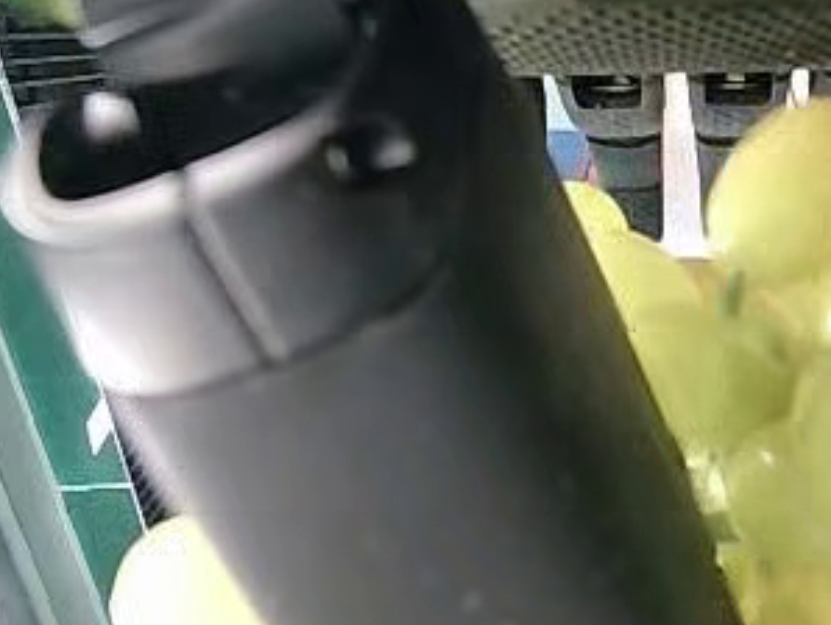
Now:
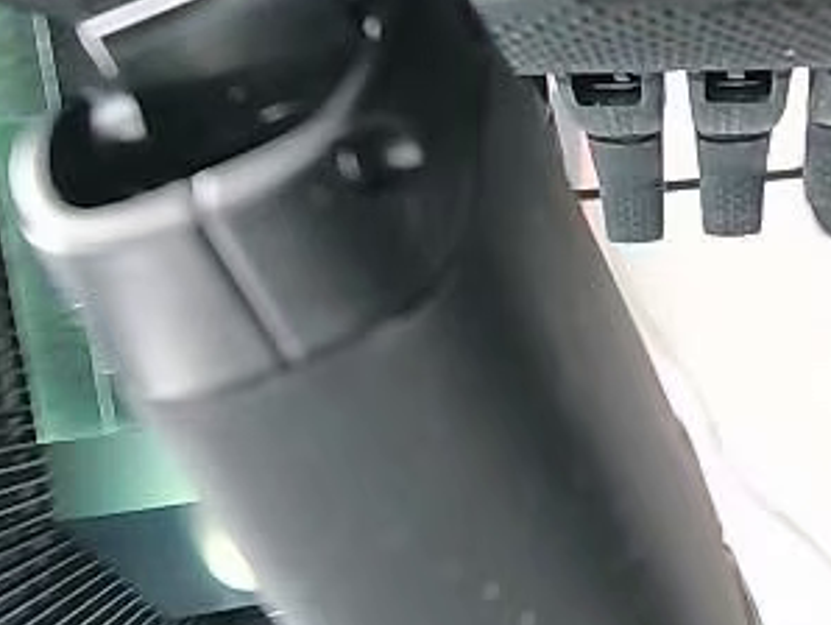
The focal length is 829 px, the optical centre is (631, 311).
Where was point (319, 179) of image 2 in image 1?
on the gripper
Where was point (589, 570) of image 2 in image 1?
on the gripper
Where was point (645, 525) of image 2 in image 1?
on the gripper
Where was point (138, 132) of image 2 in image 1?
on the gripper
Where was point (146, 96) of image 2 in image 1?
on the gripper
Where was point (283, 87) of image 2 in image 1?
on the gripper
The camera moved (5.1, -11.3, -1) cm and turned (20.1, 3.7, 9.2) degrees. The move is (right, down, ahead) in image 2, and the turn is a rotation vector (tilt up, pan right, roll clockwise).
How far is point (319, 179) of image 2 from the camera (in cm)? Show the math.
In image 1: it moves with the camera, so can't triangulate
Estimated depth: about 5.1 cm
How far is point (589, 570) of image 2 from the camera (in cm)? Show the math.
In image 1: it moves with the camera, so can't triangulate
Estimated depth: about 6.7 cm
